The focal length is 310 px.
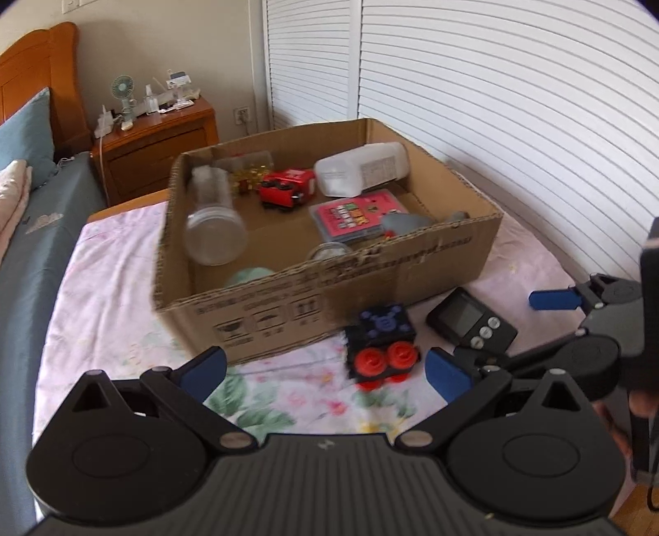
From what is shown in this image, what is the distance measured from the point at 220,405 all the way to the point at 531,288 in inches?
11.60

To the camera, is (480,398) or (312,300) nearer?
(480,398)

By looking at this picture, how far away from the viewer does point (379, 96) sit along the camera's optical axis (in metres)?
0.639

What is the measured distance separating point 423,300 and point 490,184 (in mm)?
372

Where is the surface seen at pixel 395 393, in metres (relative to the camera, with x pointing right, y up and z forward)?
(0.048, -0.081, 0.199)

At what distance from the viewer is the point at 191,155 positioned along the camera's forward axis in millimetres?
320

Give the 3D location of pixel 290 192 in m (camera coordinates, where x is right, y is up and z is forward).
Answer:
(-0.036, 0.085, 0.301)

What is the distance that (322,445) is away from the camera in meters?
0.056

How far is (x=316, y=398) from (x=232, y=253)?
0.138m

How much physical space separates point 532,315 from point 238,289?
251 millimetres

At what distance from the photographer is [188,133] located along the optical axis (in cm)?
92.7

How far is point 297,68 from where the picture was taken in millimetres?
960

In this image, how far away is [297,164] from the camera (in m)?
0.381

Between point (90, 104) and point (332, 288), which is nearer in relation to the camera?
point (332, 288)

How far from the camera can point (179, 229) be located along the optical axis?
0.246m

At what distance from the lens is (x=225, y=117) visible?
1.310 m

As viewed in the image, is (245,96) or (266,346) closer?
(266,346)

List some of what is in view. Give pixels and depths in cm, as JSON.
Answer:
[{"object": "corrugated cardboard box", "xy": [412, 263], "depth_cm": 20.3}]
